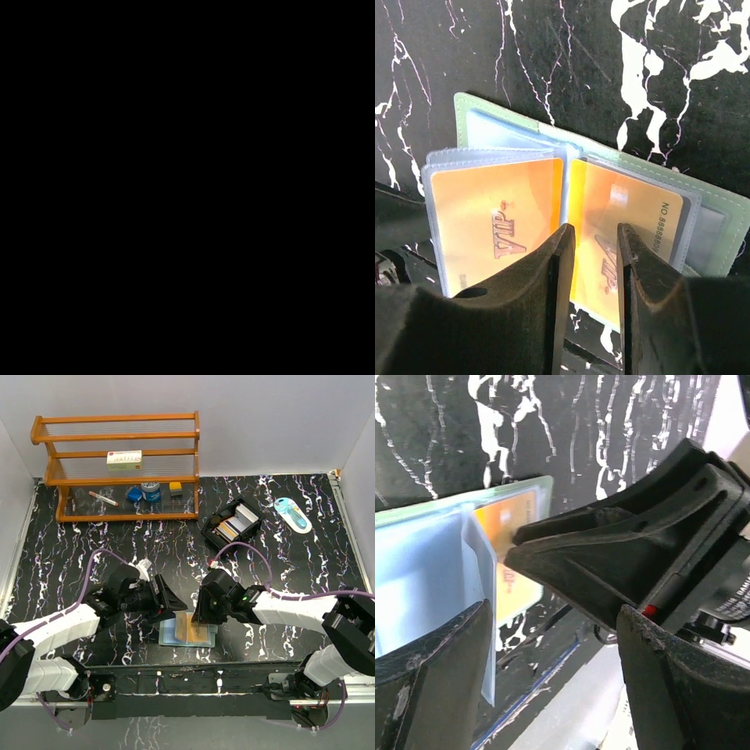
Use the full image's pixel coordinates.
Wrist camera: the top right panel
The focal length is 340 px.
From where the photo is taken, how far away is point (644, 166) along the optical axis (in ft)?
0.456

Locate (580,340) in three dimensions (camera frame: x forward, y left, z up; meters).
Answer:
(0.224, -0.013, -0.102)

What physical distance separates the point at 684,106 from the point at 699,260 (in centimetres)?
6.5

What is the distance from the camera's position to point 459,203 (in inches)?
5.48

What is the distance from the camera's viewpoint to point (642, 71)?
126 mm

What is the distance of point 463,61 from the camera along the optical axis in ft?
0.594

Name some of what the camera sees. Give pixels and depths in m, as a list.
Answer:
- teal-green card holder (736,212): 0.122 m

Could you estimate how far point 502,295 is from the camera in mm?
73

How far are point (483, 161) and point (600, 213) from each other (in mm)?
56

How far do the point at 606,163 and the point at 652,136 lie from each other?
0.025 m

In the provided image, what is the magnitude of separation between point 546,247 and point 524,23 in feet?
0.323

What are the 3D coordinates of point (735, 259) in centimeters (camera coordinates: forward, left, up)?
(13.1, -7.1, -3.0)

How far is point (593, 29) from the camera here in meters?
0.131

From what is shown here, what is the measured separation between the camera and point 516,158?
0.146m

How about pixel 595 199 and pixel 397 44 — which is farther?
pixel 397 44

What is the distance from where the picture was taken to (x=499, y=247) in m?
0.159

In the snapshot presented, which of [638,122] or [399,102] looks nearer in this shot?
[638,122]

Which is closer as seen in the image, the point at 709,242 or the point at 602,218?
the point at 709,242
